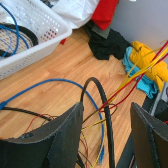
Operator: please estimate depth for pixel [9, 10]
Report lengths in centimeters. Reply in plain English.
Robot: Pixel [9, 10] has a depth from the camera of 54.5 centimeters.
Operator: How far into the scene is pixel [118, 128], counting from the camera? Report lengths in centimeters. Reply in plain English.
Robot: Measured from the camera, pixel [118, 128] is 43.6 centimeters away.
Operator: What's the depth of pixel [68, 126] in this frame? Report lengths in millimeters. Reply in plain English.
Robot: Seen from the camera, pixel [68, 126] lies at a depth of 97 millimeters.
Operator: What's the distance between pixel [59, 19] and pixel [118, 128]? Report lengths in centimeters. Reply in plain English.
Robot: The distance separating pixel [59, 19] and pixel [118, 128] is roughly 35.7 centimeters.
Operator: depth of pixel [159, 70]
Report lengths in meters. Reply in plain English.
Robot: From where the picture was taken, pixel [159, 70] is about 0.580 meters away.
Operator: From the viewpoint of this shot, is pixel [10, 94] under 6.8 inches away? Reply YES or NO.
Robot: NO.
